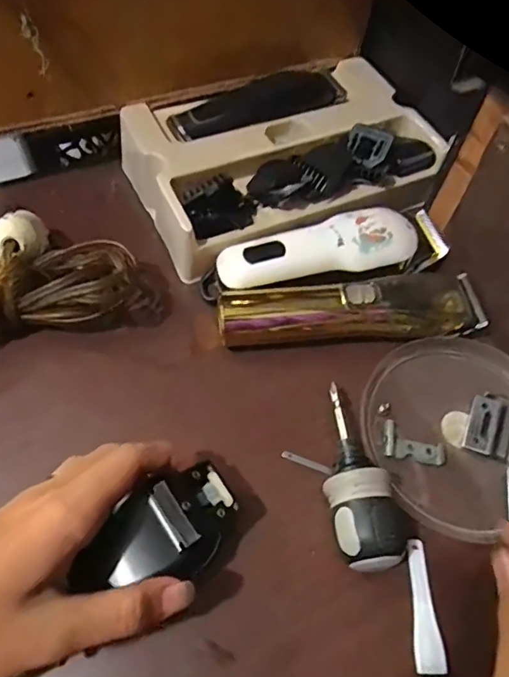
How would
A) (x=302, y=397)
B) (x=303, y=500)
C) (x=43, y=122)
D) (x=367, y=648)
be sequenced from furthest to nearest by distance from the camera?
(x=43, y=122) → (x=302, y=397) → (x=303, y=500) → (x=367, y=648)

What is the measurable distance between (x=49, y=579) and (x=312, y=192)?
0.984 ft

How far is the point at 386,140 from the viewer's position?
391 mm

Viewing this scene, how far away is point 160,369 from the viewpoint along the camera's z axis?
340 millimetres

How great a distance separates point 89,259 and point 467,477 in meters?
0.283

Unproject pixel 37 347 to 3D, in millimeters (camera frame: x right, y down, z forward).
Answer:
(-145, 6, 336)

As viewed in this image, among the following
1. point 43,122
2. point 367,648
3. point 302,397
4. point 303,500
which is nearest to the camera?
point 367,648

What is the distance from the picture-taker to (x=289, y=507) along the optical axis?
30.1cm

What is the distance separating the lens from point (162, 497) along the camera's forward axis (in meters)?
0.253

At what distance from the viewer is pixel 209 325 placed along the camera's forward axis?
36.2 centimetres

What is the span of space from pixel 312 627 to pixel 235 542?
0.060m

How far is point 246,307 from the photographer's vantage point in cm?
33.9

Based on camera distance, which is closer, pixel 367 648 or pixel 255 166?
pixel 367 648

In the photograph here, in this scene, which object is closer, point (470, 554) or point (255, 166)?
point (470, 554)

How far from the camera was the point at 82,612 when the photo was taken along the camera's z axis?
0.202 meters

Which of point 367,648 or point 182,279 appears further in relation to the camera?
point 182,279

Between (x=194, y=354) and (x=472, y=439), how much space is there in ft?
0.626

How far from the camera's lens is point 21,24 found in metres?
0.314

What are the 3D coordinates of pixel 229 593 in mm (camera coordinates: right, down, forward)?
(-14, 139, 274)

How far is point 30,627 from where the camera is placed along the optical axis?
19.2 cm

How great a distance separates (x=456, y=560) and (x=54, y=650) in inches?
8.42

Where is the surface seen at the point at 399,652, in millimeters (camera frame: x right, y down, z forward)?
(76, 166, 266)

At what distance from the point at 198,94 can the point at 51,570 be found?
364 mm
